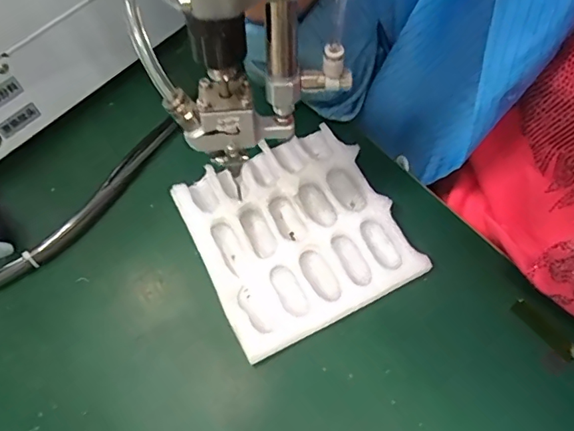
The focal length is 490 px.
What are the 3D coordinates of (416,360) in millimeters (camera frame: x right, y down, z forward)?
(80, 90, 302)

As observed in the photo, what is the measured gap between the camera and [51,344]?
31.4cm

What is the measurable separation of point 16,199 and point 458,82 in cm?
32.8

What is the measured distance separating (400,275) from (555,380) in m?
0.122

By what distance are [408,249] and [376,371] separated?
8.0cm

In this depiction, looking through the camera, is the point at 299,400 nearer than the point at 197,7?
No

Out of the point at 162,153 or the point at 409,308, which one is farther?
the point at 162,153

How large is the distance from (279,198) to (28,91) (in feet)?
0.611

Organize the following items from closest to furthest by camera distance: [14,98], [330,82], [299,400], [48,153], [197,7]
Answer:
[197,7], [330,82], [299,400], [14,98], [48,153]

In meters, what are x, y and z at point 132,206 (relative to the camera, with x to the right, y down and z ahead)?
(-0.113, -0.006, 0.359)

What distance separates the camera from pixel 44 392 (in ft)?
0.984

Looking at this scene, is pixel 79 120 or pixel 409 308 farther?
pixel 79 120

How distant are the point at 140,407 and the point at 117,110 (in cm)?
23.1

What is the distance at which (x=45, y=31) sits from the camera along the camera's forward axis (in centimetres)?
32.1

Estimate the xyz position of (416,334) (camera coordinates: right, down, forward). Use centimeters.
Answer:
(8.2, 7.5, 30.8)

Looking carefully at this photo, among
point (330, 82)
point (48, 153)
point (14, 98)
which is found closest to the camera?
point (330, 82)

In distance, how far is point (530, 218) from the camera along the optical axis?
0.342 metres

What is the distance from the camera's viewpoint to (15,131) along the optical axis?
351mm

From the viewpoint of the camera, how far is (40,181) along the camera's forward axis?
1.250 feet

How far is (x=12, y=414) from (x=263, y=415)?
0.500ft

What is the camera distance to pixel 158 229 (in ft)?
1.131

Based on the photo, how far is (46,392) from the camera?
300 millimetres

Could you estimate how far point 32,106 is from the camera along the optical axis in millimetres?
349
